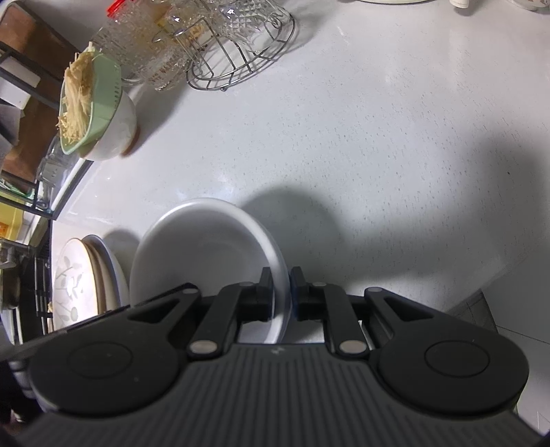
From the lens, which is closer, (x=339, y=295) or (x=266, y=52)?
(x=339, y=295)

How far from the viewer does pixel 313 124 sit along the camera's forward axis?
207 millimetres

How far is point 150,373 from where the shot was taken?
0.04 meters

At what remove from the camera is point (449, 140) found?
6.13 inches

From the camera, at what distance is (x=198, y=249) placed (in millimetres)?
171

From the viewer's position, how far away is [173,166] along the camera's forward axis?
0.27 m

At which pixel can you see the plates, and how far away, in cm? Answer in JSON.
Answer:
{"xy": [74, 282], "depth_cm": 26.7}

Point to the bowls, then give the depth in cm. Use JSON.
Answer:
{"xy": [206, 254], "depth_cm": 17.4}

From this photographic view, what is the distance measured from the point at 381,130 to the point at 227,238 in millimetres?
141

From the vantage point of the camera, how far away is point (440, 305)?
132mm

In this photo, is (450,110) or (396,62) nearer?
(450,110)

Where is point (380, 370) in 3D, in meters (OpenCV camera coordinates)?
(0.023, 0.036, 0.046)

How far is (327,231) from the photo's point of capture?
0.18m

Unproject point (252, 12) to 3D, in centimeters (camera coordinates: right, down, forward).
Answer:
(-2.5, -19.3, 19.2)

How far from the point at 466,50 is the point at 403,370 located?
0.28 metres

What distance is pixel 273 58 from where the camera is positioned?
25.3 centimetres

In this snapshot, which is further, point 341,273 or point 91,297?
point 91,297

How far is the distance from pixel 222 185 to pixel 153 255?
9.7 cm

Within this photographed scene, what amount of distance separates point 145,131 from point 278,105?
21.4cm
